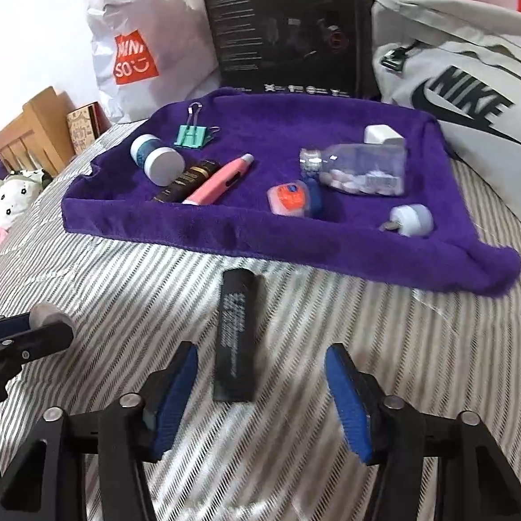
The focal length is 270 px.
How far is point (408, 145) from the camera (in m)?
0.22
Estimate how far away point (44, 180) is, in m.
0.84
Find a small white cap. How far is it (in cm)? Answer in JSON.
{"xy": [414, 219], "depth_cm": 15.1}
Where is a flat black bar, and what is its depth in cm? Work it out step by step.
Location: (236, 334)
Edges: (216, 335), (256, 336)
Size in the image = √((256 - 216)² + (336 - 335)²) = 40 px
Physical size ≈ 2.2 cm
Distance from the camera = focal length × physical size / size in the image = 270 × 2.2 / 40 = 14.8 cm
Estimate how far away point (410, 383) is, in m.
0.12
